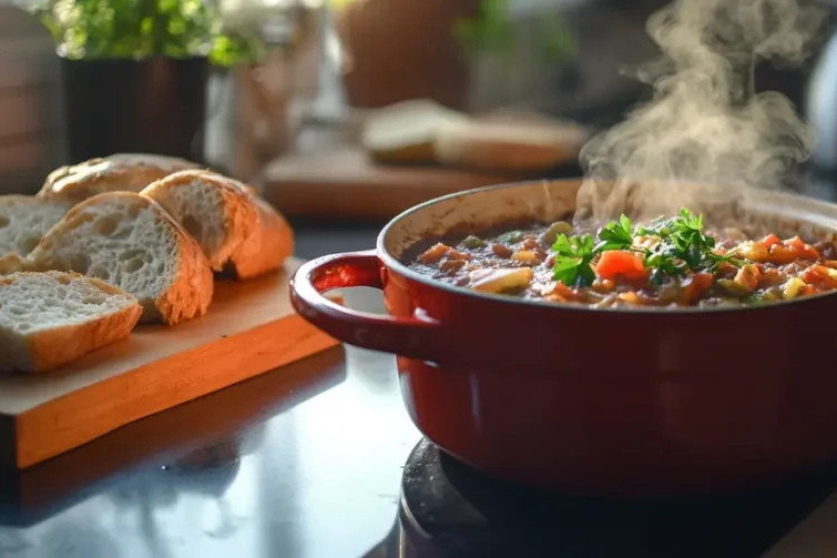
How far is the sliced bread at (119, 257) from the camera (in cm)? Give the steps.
Edges: (52, 226), (211, 302)
Actual size: about 14.8 cm
Size in the image = sqrt((211 - 52)^2 + (302 - 226)^2) = 176 px
Focal length: about 1210 px
Depth = focal length * actual size / size in the image = 1210 * 14.8 / 176 = 101.8 cm
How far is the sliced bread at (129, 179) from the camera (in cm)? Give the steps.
Edges: (37, 193), (201, 165)
Actual size: about 15.5 cm
Size in the image = sqrt((201 - 37)^2 + (193 - 165)^2) = 166 px
Depth = focal length * actual size / size in the image = 1210 * 15.5 / 166 = 113.0 cm
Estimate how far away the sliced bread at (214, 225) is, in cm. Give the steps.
Edges: (179, 171), (274, 271)
Actual size: about 12.4 cm
Size in the image = sqrt((274 - 179)^2 + (271 - 171)^2) = 138 px
Depth = focal length * actual size / size in the image = 1210 * 12.4 / 138 = 108.7 cm
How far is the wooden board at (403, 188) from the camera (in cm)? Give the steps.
Edges: (262, 171), (513, 180)
Actual size: about 33.5 cm
Size in the image = sqrt((513 - 262)^2 + (180 - 171)^2) = 251 px
Depth = focal length * actual size / size in the image = 1210 * 33.5 / 251 = 161.5 cm
